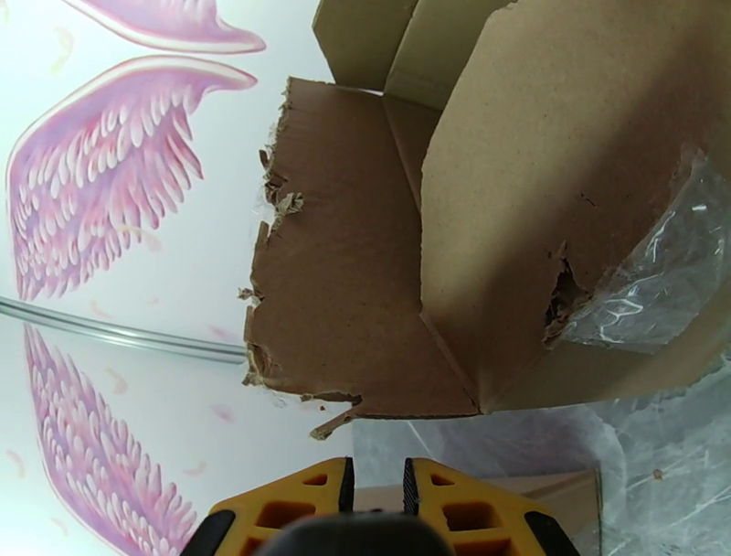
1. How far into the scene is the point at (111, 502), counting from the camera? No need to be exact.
About 50 cm.
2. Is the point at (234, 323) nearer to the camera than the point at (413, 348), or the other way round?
Closer: the point at (413, 348)
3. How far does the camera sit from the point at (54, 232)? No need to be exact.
Somewhere near 46 cm.
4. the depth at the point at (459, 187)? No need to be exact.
10 cm, roughly.
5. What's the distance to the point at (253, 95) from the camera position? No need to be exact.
The camera is 35 cm from the point at (253, 95).
